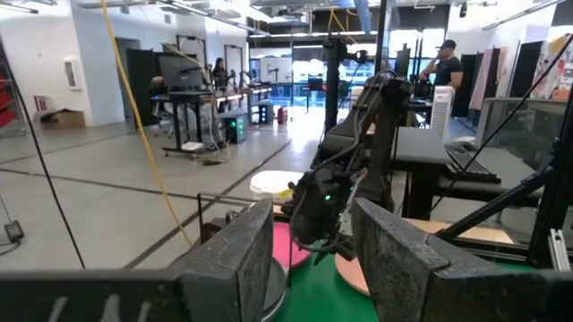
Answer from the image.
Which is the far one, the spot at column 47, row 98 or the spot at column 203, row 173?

The spot at column 47, row 98.

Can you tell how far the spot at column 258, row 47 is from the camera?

About 18.2 ft.

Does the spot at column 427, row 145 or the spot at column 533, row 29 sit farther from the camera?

The spot at column 533, row 29.

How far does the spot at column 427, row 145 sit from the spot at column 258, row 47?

About 16.6 ft.

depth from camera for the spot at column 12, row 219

About 8.4 ft.

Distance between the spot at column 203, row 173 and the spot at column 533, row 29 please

About 18.3 ft.

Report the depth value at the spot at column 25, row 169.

About 12.4 ft.

